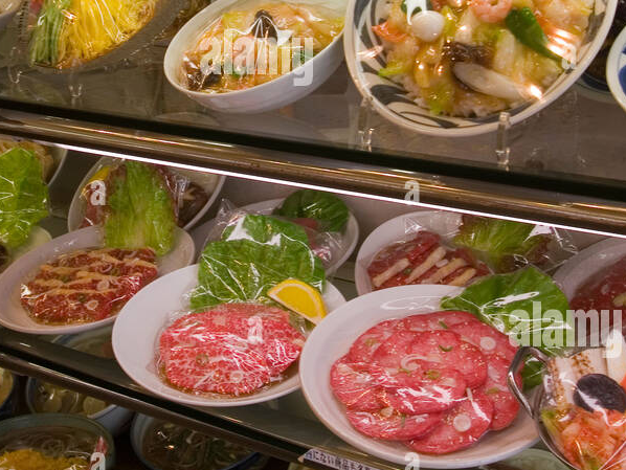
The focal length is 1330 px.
the oval white plate @ (169, 312) camera distance (m): 1.23
